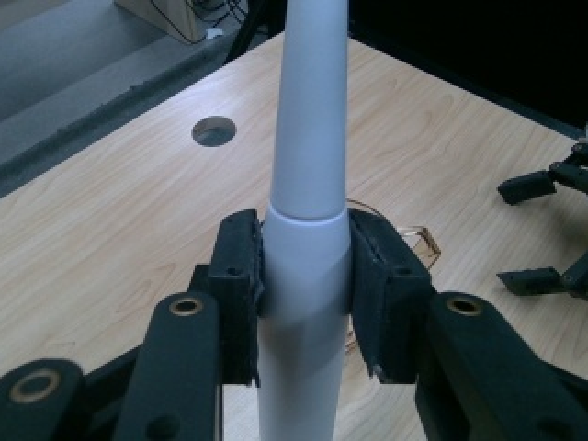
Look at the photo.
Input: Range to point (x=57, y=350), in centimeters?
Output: The camera sees point (x=57, y=350) at a depth of 29.4 cm.
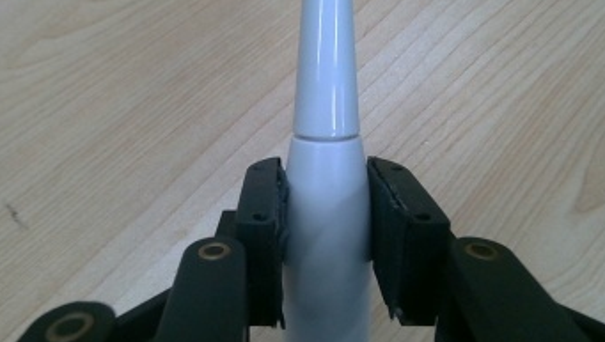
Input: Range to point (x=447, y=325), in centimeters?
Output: The camera sees point (x=447, y=325) at a depth of 7.3 cm.
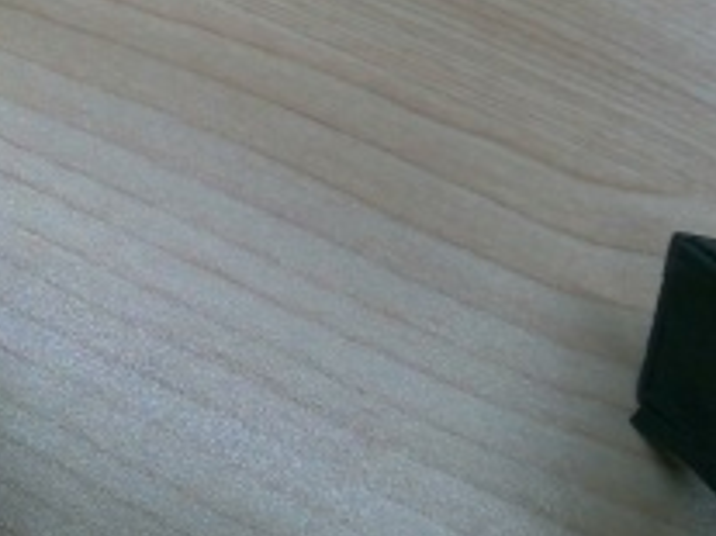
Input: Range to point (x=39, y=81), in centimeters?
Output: The camera sees point (x=39, y=81) at a depth of 10.9 cm.
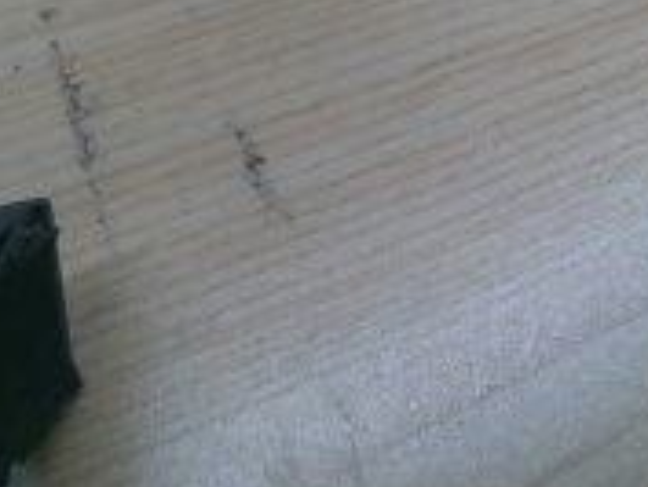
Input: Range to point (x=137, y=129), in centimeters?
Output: The camera sees point (x=137, y=129) at a depth of 11.3 cm.
